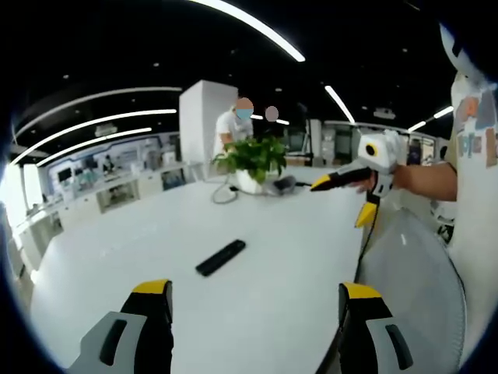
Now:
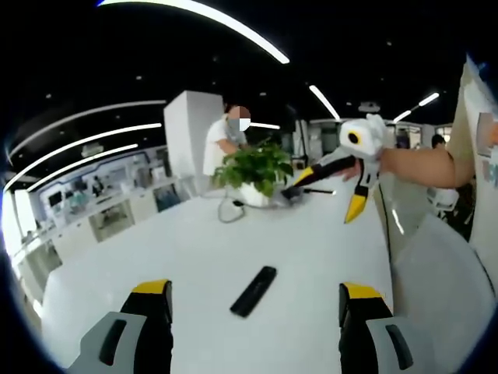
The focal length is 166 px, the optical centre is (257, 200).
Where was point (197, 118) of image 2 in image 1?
[211, 107]
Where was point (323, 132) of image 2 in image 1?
[337, 133]
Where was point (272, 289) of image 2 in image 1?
[237, 259]
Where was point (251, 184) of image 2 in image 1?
[245, 171]
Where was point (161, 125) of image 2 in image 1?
[176, 111]
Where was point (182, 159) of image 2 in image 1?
[193, 146]
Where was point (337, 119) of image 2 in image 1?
[352, 122]
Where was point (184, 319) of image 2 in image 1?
[158, 273]
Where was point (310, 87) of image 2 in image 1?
[326, 87]
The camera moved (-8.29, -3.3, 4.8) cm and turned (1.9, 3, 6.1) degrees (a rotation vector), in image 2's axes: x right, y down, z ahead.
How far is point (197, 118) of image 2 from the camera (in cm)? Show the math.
In image 1: (211, 107)
Lens distortion: too large to triangulate
Depth ≈ 269.8 cm
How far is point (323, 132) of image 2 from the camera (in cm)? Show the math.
In image 1: (337, 133)
Lens distortion: too large to triangulate
Depth ≈ 421.1 cm
